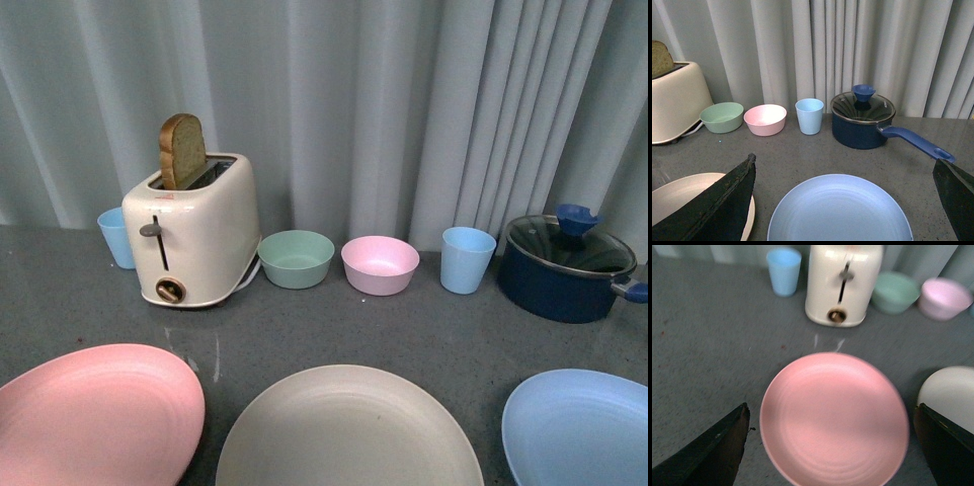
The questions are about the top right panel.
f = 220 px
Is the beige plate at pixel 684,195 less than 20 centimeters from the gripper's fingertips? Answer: no
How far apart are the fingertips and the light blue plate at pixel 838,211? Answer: 0.319 meters
